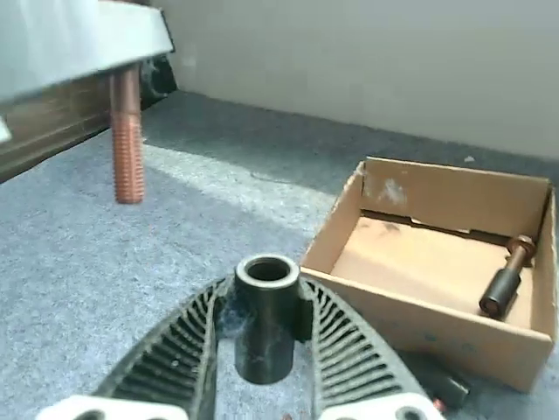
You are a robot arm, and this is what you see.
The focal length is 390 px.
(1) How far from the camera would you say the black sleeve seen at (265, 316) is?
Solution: About 10.8 cm
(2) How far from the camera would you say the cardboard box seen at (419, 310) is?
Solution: About 23.7 cm
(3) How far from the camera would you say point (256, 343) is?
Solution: About 11.2 cm
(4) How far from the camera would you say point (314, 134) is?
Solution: About 54.3 cm
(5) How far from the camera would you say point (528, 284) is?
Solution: About 29.6 cm
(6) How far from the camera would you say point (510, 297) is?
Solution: About 27.4 cm
